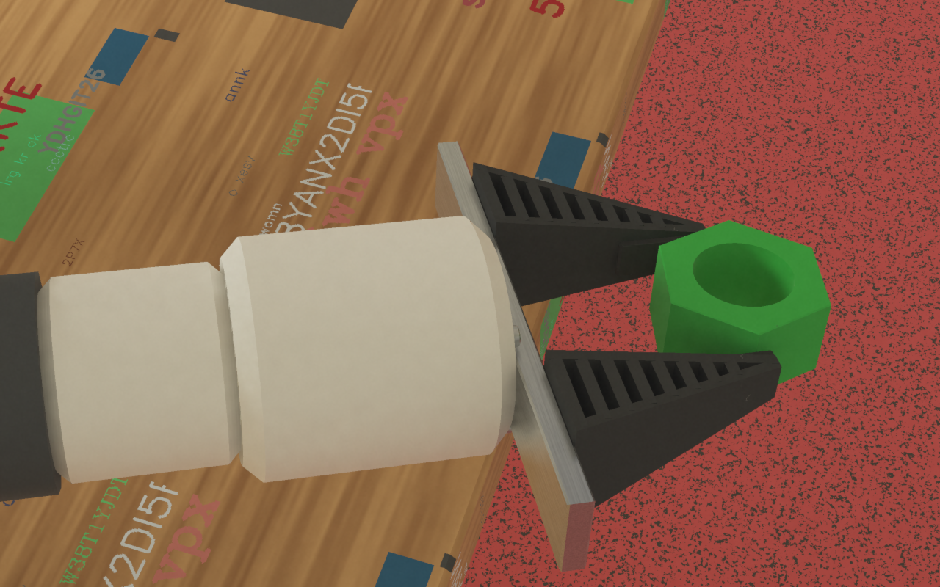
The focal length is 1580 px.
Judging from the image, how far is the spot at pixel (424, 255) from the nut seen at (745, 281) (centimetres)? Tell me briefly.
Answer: Around 9.2 cm, point to point.
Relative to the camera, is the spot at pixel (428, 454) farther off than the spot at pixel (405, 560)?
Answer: No
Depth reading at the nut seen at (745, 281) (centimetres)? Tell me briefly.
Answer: Roughly 40.0 cm from the viewpoint.
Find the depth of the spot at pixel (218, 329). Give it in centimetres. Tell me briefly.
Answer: It's roughly 34.3 cm from the lens.
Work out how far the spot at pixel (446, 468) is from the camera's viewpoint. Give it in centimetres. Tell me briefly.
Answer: 49.1 cm from the camera.
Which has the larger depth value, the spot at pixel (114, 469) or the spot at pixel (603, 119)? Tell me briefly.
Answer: The spot at pixel (603, 119).
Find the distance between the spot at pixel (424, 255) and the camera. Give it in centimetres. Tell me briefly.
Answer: I'd estimate 35.4 cm.
